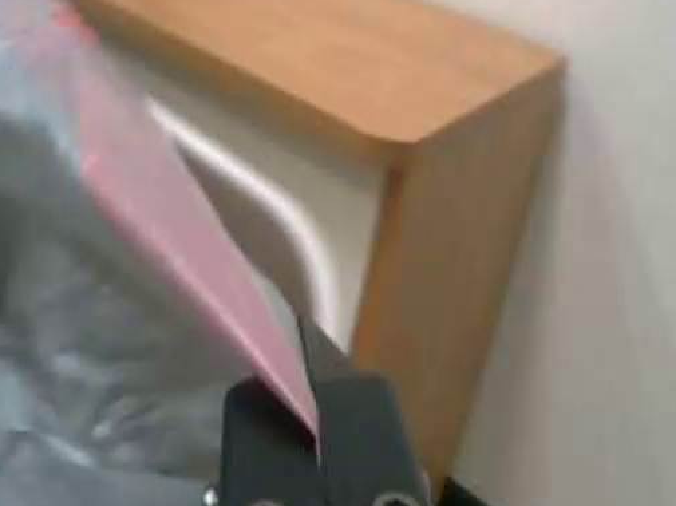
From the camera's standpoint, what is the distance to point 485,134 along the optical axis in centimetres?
47.9

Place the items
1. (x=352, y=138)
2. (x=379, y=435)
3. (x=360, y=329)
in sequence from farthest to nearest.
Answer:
(x=360, y=329), (x=352, y=138), (x=379, y=435)

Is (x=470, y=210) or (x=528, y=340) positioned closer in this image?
(x=470, y=210)

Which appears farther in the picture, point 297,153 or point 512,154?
point 512,154

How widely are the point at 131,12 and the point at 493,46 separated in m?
0.312

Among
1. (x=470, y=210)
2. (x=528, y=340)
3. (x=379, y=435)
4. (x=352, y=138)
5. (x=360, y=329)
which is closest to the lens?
(x=379, y=435)

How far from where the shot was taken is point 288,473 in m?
0.108

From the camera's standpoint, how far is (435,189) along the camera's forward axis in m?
0.424

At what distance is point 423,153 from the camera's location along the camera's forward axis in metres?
0.385

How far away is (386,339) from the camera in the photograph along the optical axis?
0.439 metres

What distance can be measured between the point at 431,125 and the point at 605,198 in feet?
1.038

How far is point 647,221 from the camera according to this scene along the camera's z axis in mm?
631

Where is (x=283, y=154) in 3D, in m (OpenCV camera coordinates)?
(-0.035, -0.046, 0.408)

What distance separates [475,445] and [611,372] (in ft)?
0.547

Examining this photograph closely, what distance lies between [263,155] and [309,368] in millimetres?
298

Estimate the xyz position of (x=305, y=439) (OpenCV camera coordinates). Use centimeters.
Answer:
(-0.6, 2.5, 11.5)

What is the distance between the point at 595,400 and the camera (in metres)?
0.690

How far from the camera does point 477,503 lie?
2.584 feet

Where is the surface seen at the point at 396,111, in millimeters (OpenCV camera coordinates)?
(33, -62, 395)

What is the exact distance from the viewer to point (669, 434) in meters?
0.660

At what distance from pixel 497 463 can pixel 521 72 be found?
368 millimetres

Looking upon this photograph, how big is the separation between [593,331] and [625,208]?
0.098 m
